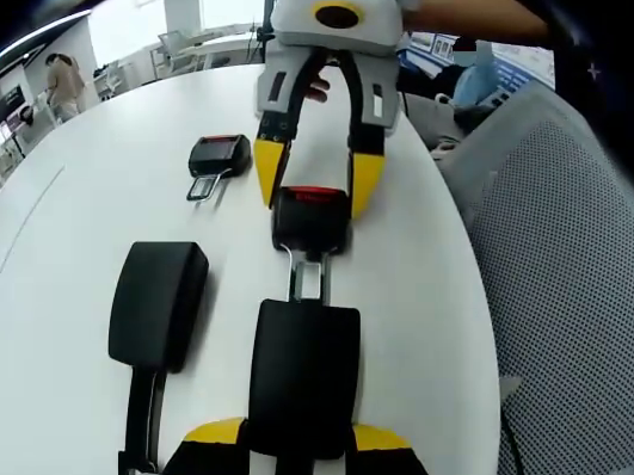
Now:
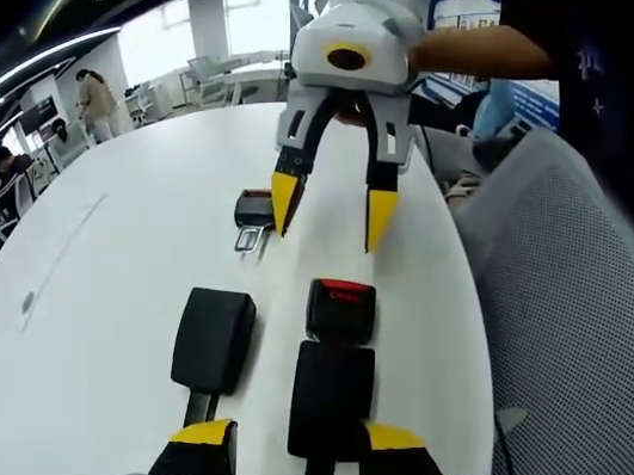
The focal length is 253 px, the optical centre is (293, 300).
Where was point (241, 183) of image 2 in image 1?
[200, 134]
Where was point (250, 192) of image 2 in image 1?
[207, 139]
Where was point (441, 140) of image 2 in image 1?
[420, 106]
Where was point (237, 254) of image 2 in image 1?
[190, 204]
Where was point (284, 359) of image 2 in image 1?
[243, 320]
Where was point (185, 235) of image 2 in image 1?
[137, 193]
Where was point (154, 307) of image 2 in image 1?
[99, 274]
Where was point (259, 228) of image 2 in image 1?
[216, 175]
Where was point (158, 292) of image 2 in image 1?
[104, 257]
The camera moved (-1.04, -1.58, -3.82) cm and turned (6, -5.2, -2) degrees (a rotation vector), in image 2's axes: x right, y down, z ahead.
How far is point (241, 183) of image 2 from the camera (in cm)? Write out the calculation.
In image 1: (200, 134)
Lens distortion: too large to triangulate
Estimated depth ~ 30.5 cm
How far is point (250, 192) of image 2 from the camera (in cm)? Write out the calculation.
In image 1: (207, 139)
Lens distortion: too large to triangulate
Estimated depth ~ 25.7 cm
